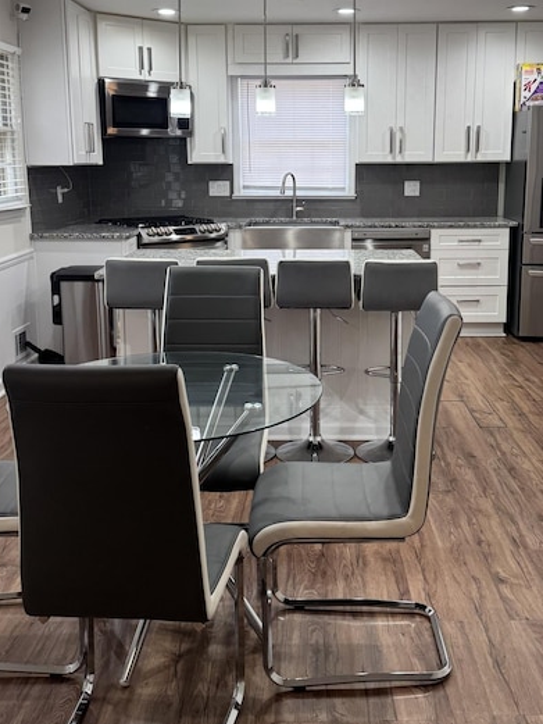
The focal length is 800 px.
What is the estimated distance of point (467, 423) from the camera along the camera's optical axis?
171 inches

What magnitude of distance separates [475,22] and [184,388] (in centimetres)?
537

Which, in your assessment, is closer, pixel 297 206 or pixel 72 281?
pixel 72 281

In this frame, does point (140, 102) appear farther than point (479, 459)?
Yes

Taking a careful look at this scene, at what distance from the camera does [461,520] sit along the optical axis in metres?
3.23

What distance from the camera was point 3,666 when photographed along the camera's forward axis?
7.70 ft

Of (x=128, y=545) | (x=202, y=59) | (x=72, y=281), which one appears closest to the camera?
(x=128, y=545)

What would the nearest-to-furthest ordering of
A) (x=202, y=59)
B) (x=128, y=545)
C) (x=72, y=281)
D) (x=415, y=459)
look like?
(x=128, y=545)
(x=415, y=459)
(x=72, y=281)
(x=202, y=59)

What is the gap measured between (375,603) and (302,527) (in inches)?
25.0

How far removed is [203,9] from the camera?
542cm

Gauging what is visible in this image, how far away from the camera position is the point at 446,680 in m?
2.27

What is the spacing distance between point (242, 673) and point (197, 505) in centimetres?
73

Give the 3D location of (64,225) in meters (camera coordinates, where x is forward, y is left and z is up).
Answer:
(6.05, 1.55, 1.03)

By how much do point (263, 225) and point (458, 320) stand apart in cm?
437

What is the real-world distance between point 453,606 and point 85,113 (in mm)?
4277

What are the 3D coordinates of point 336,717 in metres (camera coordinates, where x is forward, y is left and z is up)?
(2.15, -0.17, -0.91)

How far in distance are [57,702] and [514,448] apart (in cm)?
252

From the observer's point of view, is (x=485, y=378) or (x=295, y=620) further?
(x=485, y=378)

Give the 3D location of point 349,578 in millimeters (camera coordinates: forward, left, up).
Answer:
(2809, -268, -733)

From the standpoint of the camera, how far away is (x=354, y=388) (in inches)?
163

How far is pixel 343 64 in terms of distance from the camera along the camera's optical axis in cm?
605

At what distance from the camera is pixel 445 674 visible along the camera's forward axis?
7.42ft

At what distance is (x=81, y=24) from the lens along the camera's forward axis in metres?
5.36
